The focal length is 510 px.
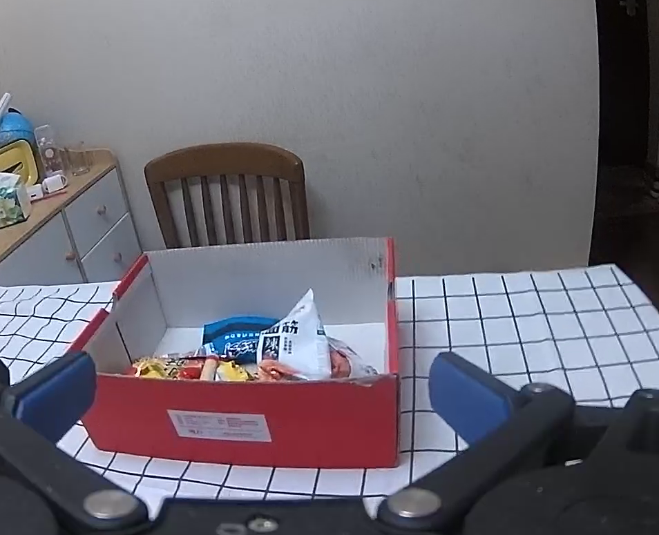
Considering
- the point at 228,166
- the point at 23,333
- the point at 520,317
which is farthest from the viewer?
the point at 228,166

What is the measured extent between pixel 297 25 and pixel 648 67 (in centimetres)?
244.5

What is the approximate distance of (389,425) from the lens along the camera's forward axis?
14.44 inches

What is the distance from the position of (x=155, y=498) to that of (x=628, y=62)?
3.08 m

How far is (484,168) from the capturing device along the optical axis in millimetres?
1243

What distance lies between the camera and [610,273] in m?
0.59

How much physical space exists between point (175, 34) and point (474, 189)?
2.751 ft

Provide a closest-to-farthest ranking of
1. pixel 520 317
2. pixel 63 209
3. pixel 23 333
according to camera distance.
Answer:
pixel 520 317 → pixel 23 333 → pixel 63 209

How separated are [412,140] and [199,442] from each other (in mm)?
985

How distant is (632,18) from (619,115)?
1.905 ft

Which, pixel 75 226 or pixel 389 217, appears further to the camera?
pixel 389 217

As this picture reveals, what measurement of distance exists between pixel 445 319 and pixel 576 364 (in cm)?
15.9

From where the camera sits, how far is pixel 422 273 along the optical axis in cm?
139.8

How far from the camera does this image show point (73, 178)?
115.8cm

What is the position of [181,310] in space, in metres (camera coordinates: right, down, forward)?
(-0.173, 0.052, 0.587)

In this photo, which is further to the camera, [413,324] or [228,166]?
[228,166]

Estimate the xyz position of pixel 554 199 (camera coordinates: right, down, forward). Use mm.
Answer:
(604, -170, 1271)

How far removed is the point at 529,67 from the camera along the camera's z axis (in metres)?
1.11

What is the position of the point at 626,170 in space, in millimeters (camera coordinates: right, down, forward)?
(1777, -533, 2646)

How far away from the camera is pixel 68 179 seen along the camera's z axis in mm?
1157

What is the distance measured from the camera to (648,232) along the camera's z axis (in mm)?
2125

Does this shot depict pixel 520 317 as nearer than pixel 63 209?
Yes

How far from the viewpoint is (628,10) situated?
2.27 m
